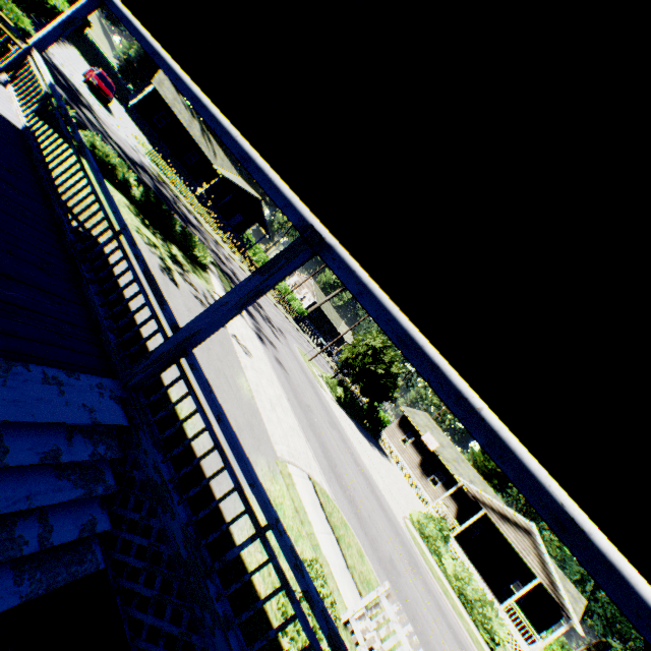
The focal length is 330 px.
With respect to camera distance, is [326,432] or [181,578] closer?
[181,578]

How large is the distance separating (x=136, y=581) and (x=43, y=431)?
219 cm

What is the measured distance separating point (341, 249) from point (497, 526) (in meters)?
30.2

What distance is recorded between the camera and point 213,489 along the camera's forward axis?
622cm

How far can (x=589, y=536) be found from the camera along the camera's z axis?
2760mm

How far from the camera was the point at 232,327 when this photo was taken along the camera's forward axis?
15.2 metres

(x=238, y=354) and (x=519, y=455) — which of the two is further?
(x=238, y=354)

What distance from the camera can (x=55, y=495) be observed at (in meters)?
3.09

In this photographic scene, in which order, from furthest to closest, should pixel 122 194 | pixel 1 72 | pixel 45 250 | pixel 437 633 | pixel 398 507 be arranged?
pixel 398 507
pixel 122 194
pixel 437 633
pixel 1 72
pixel 45 250

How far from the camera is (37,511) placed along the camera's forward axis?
3068 millimetres

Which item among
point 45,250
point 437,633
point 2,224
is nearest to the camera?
point 2,224

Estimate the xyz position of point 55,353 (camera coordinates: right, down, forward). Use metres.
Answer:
(-3.16, 0.33, 3.81)

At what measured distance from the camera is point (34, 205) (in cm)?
552

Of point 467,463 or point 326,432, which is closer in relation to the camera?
point 326,432

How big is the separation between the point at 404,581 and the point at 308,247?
13875mm

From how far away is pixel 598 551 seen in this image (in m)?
2.72

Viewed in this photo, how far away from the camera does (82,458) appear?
3.36 meters

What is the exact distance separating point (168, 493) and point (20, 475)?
1.37 m

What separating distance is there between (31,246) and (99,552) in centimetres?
422

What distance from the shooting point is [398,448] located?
121 feet

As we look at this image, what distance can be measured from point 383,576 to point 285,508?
559 cm

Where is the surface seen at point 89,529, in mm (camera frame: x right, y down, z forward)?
(-2441, 2105, 3359)

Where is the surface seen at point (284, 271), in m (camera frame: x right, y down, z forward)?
(-0.54, -0.72, 4.30)
